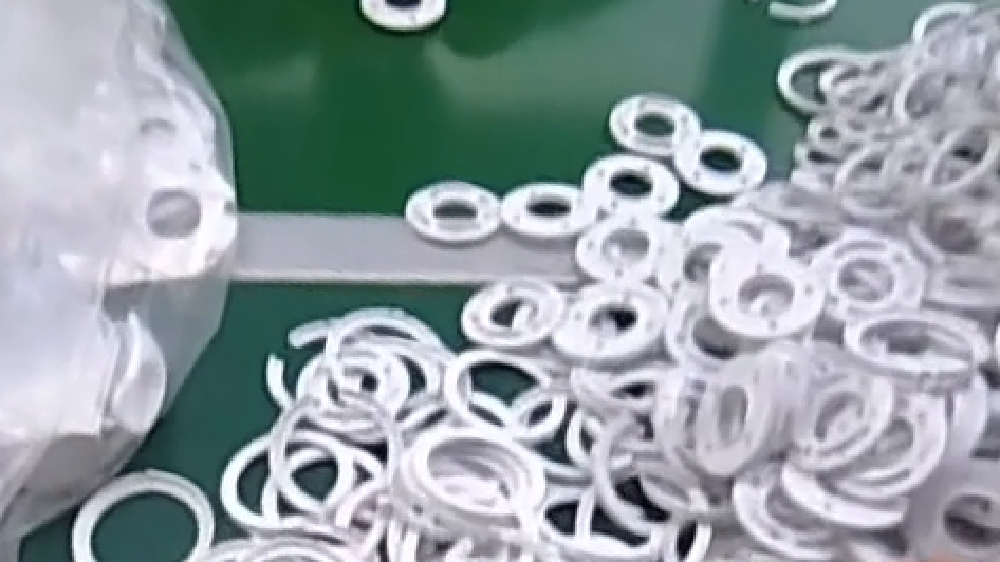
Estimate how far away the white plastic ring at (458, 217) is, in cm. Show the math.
Edge pixels: (403, 216), (501, 216)
Physical span ≈ 4.6 cm
Span in pixels = 501 - 403 = 98 px
Focal length ≈ 1250 px
Depth = focal length * physical span / span in pixels = 1250 * 4.6 / 98 = 58.7 cm
